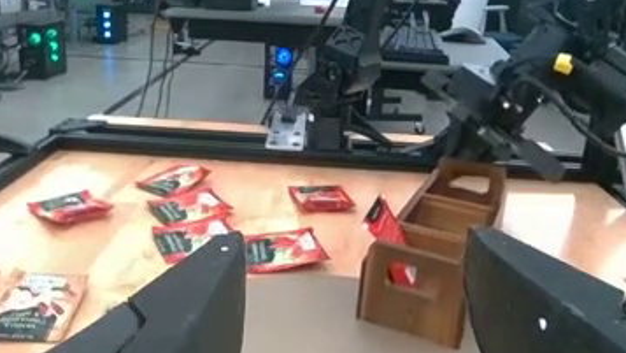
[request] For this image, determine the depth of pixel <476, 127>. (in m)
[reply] 0.610 meters.
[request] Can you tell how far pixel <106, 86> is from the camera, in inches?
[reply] 169.3 inches.
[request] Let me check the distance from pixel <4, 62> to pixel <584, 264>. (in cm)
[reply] 485.0 centimeters.
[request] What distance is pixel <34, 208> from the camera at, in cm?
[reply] 57.7 centimeters.
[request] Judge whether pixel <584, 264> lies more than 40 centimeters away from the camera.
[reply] Yep.
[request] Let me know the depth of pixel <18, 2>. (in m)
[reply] 4.493 meters.
